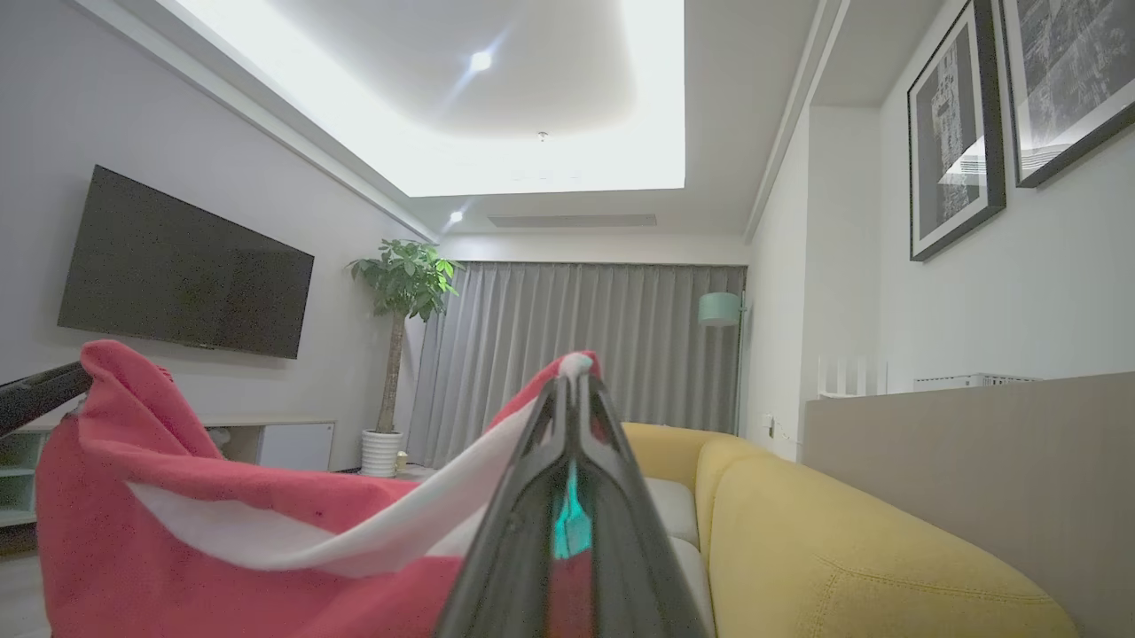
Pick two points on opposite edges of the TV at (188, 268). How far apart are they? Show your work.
Physical size ≈ 73.1 cm
Endpoints: (176, 342), (199, 208)
Size in the image = √((199 − 176)² + (342 − 208)²) = 136 px
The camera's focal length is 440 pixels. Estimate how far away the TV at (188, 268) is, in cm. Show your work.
Distance from the camera = focal length × physical size / size in the image = 440 × 73.1 / 136 = 236.5 cm
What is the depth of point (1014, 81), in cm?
93.4
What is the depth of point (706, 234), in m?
3.92
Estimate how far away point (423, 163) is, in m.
3.38
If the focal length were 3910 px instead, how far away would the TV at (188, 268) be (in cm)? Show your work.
Distance from the camera = focal length × physical size / size in the image = 3910 × 73.1 / 136 = 2101.6 cm
